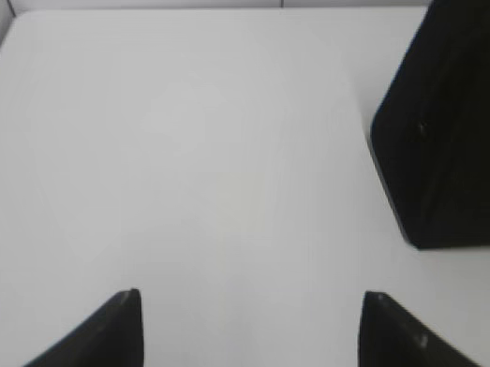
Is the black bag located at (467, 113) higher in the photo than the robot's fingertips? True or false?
true
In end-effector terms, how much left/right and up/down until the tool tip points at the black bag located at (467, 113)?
0.153 meters to the right / 0.014 meters up
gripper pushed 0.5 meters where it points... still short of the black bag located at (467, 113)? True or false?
false
